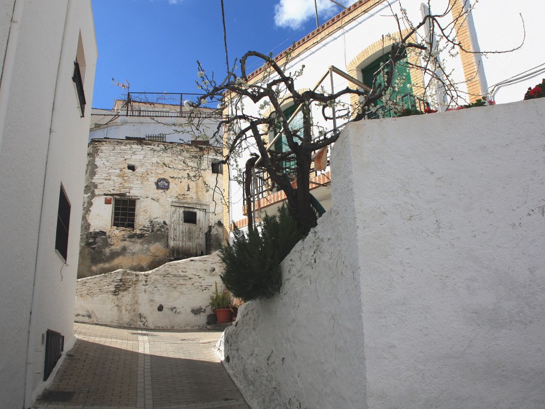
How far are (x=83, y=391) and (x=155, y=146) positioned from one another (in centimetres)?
1178

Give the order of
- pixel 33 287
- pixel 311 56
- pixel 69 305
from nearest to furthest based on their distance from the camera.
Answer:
pixel 33 287 < pixel 69 305 < pixel 311 56

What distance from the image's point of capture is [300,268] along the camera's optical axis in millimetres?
5171

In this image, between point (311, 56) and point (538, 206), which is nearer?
point (538, 206)

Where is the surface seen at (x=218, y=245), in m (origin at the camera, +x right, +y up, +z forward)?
(-1.89, -1.41, 16.54)

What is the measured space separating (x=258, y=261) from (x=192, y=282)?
7.88m

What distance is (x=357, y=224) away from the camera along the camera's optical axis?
151 inches

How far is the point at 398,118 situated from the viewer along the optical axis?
4081mm

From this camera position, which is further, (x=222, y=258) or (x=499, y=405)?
(x=222, y=258)

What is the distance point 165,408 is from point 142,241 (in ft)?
33.8

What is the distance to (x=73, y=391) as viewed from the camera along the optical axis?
618 cm

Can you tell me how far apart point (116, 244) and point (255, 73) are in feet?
23.9

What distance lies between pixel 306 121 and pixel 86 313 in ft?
27.7

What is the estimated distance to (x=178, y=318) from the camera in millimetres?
12870

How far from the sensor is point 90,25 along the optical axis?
9.42 m

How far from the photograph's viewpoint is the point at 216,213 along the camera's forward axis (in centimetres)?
1712

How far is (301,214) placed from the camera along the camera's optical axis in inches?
255

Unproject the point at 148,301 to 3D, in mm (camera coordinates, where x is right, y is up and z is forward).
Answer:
(-3322, -2588, 12726)

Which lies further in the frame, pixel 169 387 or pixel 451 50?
pixel 451 50

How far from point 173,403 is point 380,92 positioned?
4.92 meters

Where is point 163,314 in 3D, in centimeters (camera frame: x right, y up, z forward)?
(-294, -294, 1279)

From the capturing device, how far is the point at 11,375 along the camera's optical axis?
15.1 feet

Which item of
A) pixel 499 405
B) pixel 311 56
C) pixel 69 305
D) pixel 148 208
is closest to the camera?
pixel 499 405
